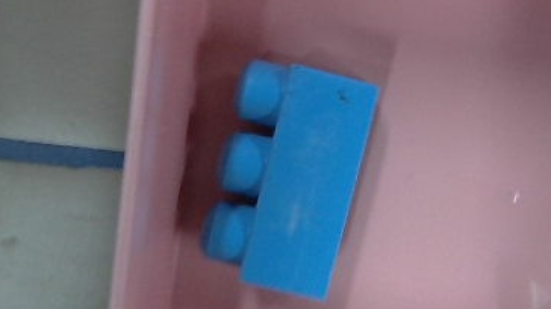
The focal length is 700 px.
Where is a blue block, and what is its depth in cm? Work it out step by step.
Location: (301, 170)
Opposite edges: (259, 285), (314, 70)
Apparent size = √((314 - 259)² + (285 - 70)²) = 222 px
Physical size ≈ 9.5 cm
Depth = focal length × physical size / apparent size = 700 × 9.5 / 222 = 30.0 cm
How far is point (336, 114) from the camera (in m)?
0.300
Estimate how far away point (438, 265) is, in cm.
33.9
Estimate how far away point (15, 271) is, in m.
0.321
